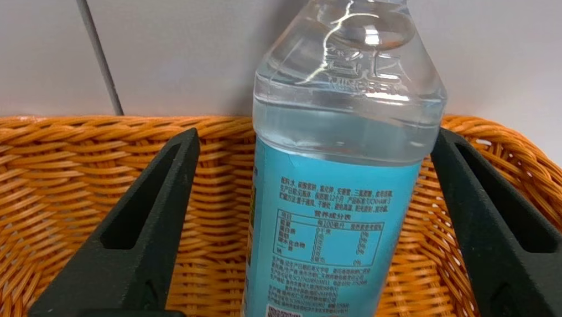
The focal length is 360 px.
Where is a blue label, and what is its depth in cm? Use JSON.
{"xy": [327, 205], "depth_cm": 10.9}
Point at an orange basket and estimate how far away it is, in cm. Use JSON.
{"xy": [29, 176], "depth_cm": 16.8}
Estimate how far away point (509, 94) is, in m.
0.190
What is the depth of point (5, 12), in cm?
13.0
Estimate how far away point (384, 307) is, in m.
0.194
